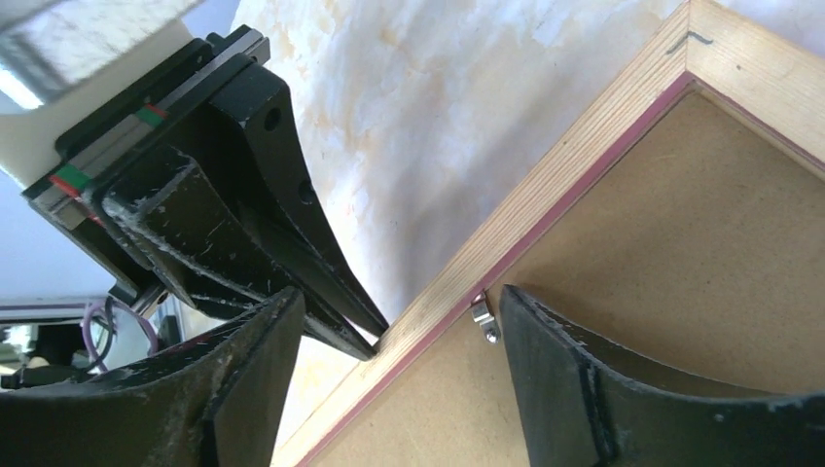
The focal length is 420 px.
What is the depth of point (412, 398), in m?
0.188
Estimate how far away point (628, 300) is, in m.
0.127
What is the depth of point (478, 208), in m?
0.177
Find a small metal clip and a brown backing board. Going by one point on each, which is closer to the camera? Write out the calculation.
Small metal clip: at (480, 308), depth ≈ 15.8 cm
Brown backing board: at (699, 214), depth ≈ 11.6 cm
Comparison: 11.6 < 15.8
Closer to the camera: brown backing board
